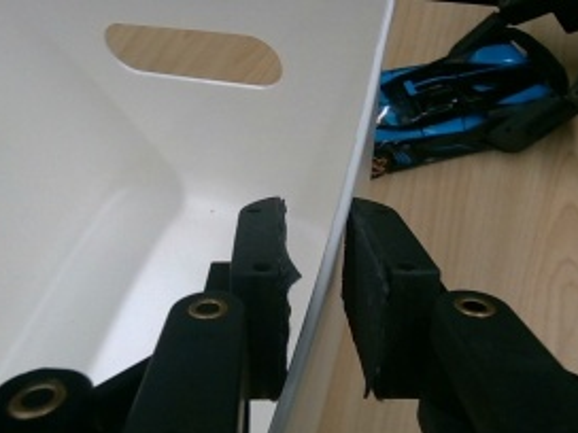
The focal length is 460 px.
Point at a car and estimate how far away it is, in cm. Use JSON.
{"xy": [447, 98], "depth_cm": 26.8}
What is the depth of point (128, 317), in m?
0.244
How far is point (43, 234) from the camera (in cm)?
24.9
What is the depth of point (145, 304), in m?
0.247
